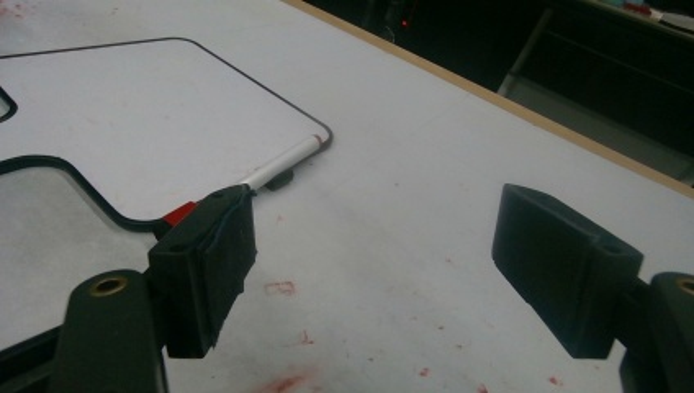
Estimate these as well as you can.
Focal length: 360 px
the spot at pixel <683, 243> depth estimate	0.287 m
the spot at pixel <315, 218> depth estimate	0.211 m
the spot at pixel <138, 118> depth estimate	0.236 m
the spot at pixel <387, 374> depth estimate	0.153 m
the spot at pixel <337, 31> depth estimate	0.474 m
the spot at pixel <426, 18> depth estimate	1.830 m
